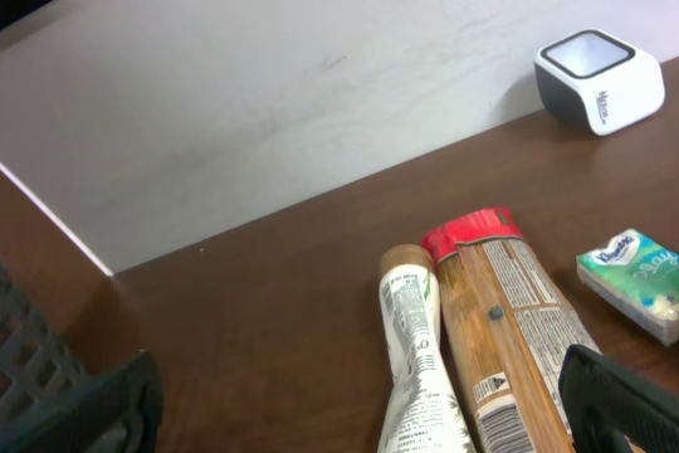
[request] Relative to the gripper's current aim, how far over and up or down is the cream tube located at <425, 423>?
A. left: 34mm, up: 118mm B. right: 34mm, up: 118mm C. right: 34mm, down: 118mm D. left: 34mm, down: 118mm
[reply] C
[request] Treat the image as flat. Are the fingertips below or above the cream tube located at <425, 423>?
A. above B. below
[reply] A
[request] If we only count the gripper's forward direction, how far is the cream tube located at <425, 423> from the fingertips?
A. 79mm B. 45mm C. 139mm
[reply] A
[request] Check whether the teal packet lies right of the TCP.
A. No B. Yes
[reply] B
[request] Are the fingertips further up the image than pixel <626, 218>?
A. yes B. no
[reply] B
